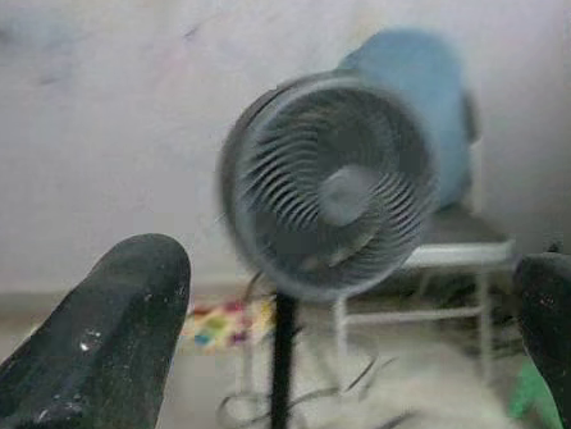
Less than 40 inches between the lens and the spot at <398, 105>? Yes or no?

Yes.

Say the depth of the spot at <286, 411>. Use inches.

32.1

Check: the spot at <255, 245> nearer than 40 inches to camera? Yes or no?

Yes.

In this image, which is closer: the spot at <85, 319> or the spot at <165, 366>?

spot at <85, 319>

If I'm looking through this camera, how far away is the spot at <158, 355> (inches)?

3.3

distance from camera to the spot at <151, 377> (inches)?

3.2

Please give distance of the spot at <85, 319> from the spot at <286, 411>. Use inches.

31.7

